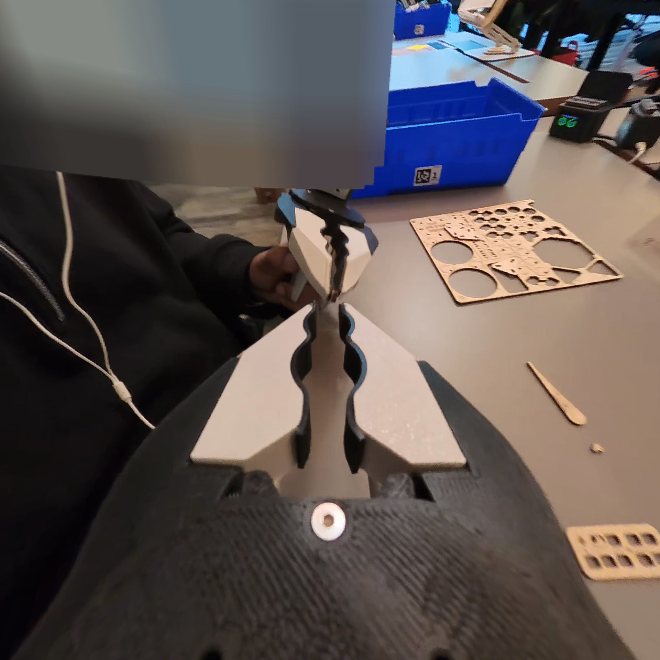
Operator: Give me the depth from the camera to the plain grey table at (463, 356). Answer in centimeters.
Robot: approx. 26.5 cm
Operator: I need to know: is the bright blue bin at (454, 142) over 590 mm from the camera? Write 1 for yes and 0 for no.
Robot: 0
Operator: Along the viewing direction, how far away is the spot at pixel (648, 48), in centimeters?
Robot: approx. 203.7 cm
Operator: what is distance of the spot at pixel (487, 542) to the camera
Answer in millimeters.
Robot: approx. 47 mm
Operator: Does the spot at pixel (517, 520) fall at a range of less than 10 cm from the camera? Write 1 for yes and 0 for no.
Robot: 1
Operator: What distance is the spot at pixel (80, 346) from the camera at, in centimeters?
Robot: approx. 18.6 cm
